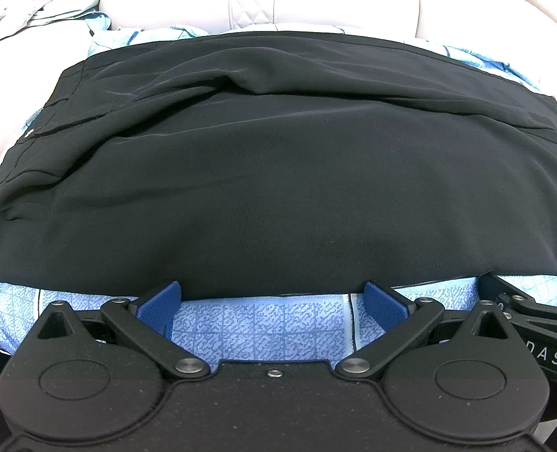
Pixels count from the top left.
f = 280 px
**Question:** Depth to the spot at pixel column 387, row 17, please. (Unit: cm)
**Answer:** 40.9

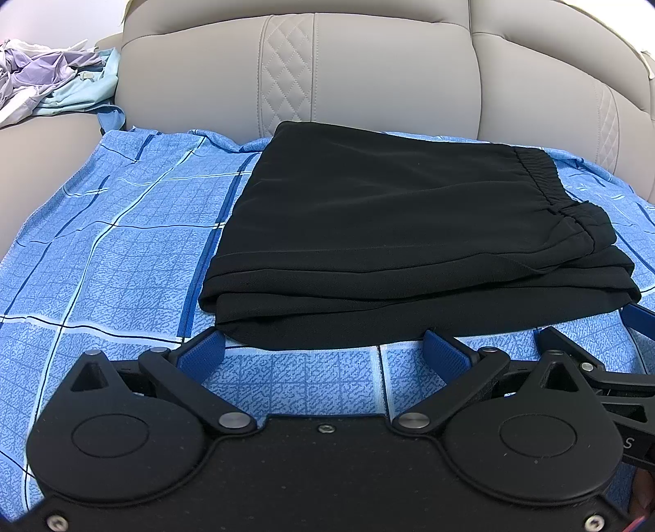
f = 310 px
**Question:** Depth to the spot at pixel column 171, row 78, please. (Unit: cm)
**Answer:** 43.6

